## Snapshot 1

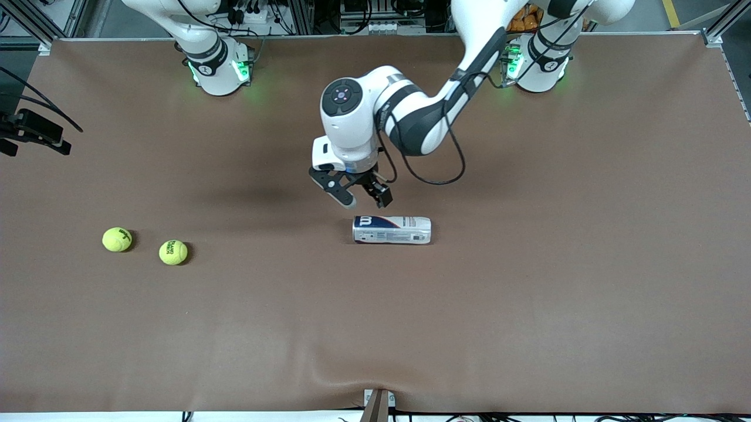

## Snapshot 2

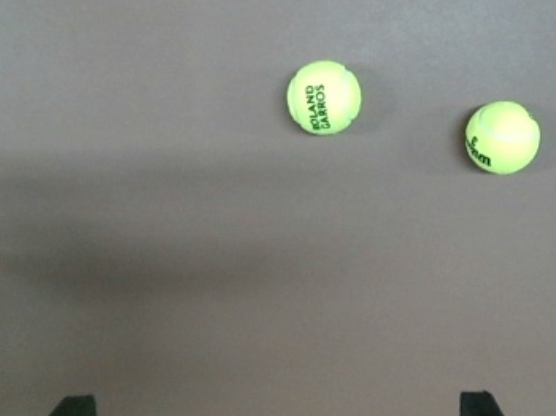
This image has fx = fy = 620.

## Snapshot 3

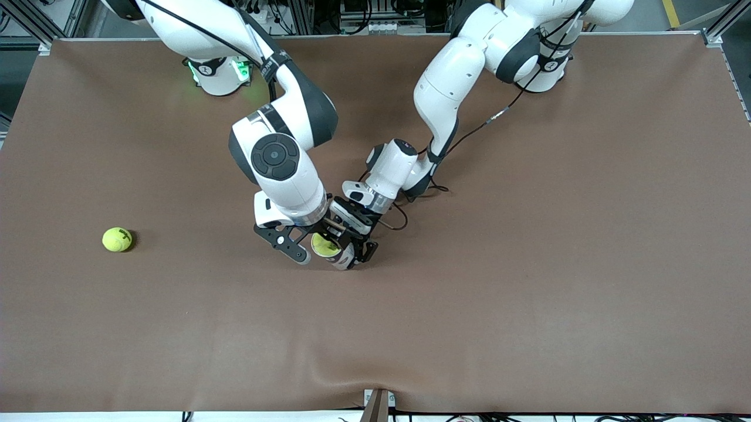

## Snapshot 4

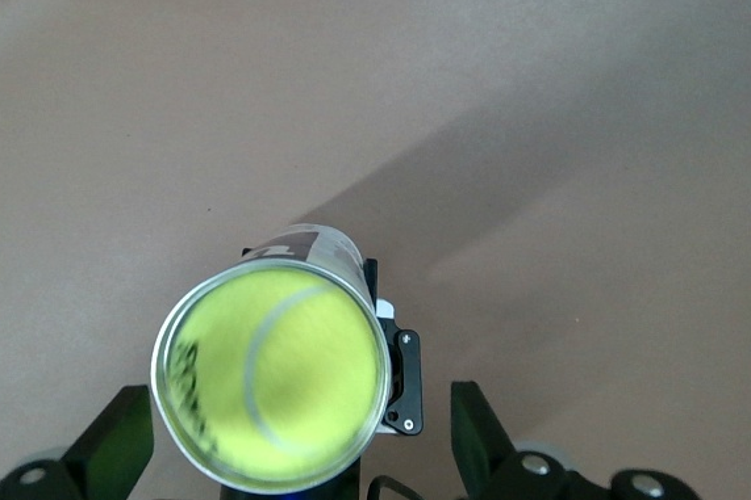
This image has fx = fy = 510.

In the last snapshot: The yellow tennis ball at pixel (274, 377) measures 0.066 metres across.
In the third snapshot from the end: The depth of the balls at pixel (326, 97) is 0.549 metres.
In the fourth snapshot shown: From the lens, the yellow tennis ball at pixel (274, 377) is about 0.165 metres away.
